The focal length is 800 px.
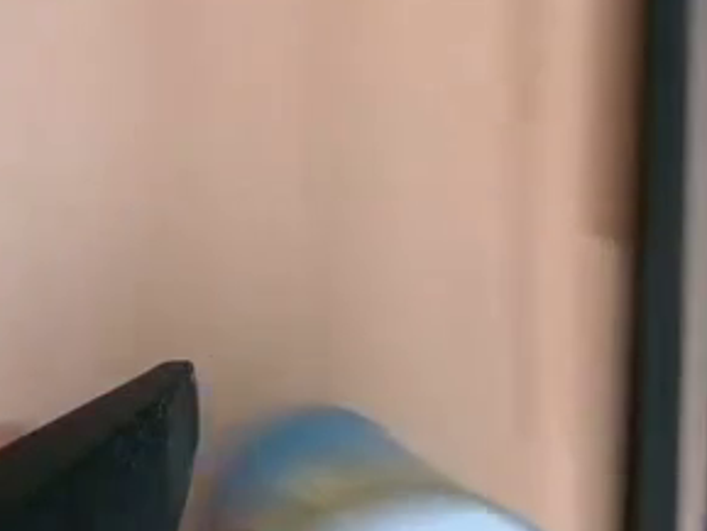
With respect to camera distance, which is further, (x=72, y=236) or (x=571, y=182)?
(x=571, y=182)

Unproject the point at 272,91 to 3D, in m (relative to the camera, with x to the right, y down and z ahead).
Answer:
(-0.023, -0.051, 0.235)

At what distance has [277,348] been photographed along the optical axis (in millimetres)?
234

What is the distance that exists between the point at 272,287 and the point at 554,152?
0.431 ft

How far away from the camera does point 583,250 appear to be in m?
0.306

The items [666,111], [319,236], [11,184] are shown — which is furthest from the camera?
[666,111]

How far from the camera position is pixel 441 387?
24.6 cm

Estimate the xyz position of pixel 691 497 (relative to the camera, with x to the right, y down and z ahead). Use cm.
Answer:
(13.0, 8.9, 29.7)

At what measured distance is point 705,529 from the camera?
0.981ft

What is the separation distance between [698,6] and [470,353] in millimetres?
172

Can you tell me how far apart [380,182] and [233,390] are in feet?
0.248

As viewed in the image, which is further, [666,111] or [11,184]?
[666,111]

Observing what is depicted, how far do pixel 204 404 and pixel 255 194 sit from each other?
0.203 feet

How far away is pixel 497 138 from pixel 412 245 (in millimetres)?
45

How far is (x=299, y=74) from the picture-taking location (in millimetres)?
237

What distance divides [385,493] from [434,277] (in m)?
0.104

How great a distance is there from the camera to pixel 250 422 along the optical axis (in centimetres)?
23.2

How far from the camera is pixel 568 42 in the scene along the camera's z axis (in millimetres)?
302

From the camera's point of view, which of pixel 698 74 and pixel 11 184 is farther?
pixel 698 74

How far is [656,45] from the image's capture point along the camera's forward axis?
0.300 metres

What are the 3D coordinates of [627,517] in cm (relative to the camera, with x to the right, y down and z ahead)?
(10.8, 9.9, 30.6)

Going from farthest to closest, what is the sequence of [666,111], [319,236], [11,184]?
[666,111] > [319,236] > [11,184]

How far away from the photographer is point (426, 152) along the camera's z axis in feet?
0.808
